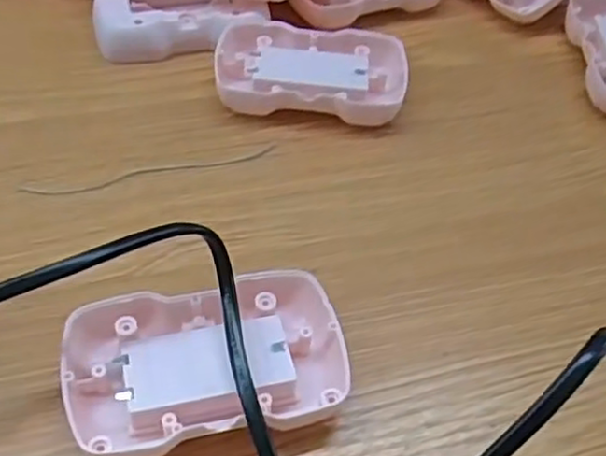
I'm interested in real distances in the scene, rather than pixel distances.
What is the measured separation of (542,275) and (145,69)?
8.06 inches

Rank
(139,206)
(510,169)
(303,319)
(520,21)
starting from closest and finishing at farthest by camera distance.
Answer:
(303,319), (139,206), (510,169), (520,21)

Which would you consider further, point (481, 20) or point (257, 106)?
point (481, 20)

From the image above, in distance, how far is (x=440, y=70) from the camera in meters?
0.36

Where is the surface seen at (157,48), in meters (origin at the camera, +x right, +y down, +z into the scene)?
(-0.071, -0.088, 0.339)

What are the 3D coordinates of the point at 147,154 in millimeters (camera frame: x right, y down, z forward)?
(-67, -32, 300)

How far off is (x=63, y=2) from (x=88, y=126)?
10.3cm

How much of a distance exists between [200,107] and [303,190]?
6.9cm

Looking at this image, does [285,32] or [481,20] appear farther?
[481,20]

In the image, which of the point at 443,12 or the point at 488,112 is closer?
the point at 488,112

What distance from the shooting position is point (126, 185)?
0.29 meters

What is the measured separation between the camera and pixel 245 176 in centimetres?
29.7

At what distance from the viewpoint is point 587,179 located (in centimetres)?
31.1

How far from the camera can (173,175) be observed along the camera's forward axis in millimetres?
293

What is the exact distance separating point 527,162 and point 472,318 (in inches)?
3.72

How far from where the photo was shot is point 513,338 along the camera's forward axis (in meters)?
0.26

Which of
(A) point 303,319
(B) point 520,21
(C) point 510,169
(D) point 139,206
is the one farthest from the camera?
(B) point 520,21

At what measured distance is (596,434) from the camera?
0.776ft

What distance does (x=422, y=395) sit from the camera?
0.778ft

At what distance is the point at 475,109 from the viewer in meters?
0.34

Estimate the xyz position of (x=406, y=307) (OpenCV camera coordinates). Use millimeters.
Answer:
(39, 30, 260)

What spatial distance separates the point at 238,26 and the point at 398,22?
9.7cm

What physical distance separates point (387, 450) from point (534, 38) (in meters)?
0.25
